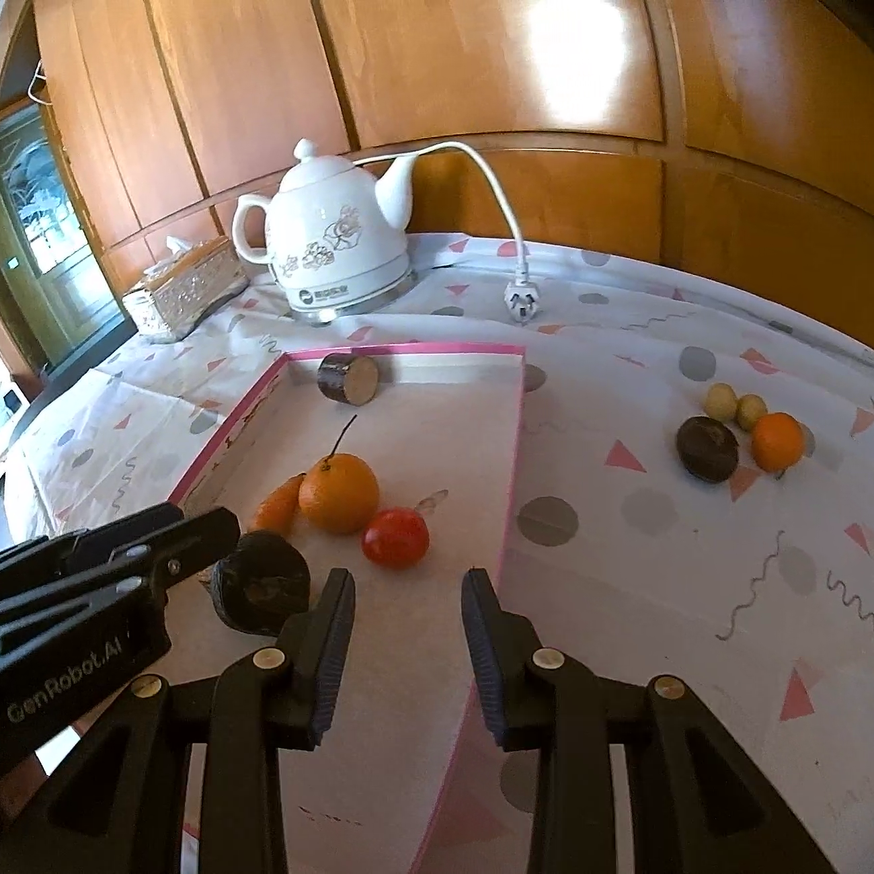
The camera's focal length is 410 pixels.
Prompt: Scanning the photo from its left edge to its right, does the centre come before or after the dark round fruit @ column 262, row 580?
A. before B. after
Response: B. after

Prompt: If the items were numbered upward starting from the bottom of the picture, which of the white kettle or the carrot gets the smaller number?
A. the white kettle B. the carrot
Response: B. the carrot

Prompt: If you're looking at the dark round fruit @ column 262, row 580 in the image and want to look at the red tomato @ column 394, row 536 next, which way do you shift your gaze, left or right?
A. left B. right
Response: B. right

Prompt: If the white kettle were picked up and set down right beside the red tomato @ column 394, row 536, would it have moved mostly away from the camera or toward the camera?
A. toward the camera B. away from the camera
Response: A. toward the camera

